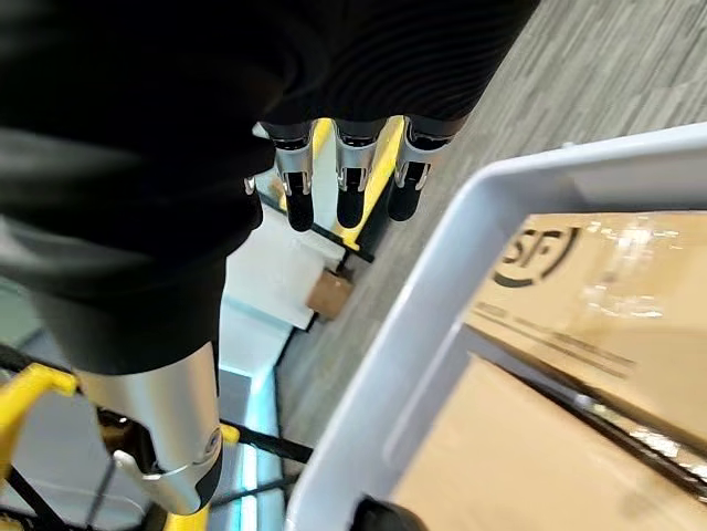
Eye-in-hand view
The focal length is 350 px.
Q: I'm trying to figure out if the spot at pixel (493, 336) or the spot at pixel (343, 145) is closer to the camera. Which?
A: spot at pixel (343, 145)
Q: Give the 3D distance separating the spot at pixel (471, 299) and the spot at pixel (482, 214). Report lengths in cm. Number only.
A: 8.7
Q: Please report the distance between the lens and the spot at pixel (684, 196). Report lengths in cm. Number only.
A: 20.1
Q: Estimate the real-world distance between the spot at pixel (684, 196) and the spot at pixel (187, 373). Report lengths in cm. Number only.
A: 27.5
